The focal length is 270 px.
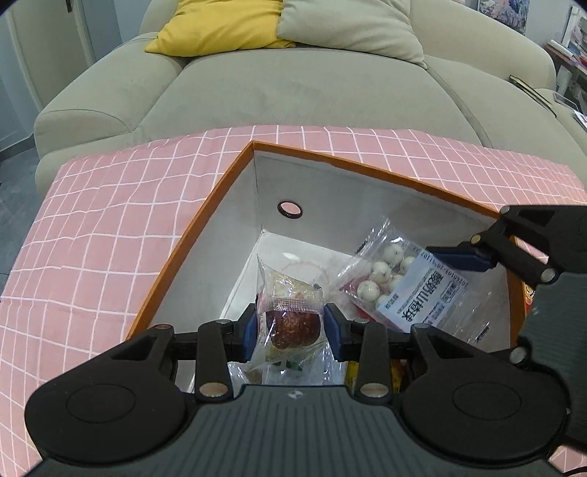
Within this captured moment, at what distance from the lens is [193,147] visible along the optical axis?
36.8cm

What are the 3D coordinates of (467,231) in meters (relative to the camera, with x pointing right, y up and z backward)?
(0.138, 0.012, -0.187)

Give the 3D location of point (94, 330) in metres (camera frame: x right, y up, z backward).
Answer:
(-0.202, -0.085, -0.212)

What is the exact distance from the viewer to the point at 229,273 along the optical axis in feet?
0.724

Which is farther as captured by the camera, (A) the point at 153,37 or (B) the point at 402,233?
(A) the point at 153,37

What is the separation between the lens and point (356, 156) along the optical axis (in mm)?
364

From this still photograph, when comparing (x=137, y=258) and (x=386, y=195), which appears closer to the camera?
(x=386, y=195)

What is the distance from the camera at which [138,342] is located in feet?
0.257

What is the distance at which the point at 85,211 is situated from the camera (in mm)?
296

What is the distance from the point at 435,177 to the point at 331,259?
8.45 inches

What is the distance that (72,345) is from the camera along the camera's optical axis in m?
0.198

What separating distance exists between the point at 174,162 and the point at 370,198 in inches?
11.06

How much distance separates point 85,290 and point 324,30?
761 mm

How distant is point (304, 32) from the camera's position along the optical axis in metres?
0.558

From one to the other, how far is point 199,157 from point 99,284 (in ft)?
0.706

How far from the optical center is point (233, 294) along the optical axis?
242 mm

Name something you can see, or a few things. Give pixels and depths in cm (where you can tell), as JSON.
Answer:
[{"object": "beige cushion", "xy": [349, 26], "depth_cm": 54.6}, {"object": "pink cloth", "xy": [109, 239], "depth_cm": 27.2}, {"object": "yellow cushion", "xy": [219, 26], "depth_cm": 54.1}, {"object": "clear-wrapped brown pastry", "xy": [293, 323]}, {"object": "orange-rimmed box", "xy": [228, 183], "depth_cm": 17.7}, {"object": "beige sofa", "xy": [293, 84], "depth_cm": 47.8}]

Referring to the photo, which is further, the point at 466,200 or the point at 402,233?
the point at 402,233
